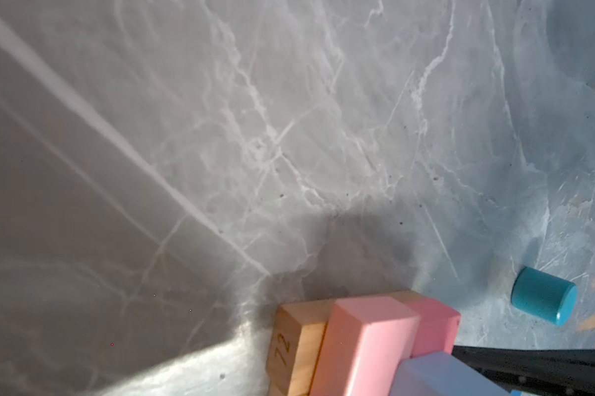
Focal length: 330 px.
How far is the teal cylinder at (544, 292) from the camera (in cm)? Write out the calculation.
Physical size ≈ 2.8 cm
Edges: (535, 315), (552, 275)
Apparent size = √((552 − 535)² + (315 − 275)²) = 43 px
Depth = focal length × physical size ÷ apparent size = 330 × 2.8 ÷ 43 = 21.5 cm
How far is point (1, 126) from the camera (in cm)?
6.2
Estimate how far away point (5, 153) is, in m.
0.063
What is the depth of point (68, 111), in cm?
6.7
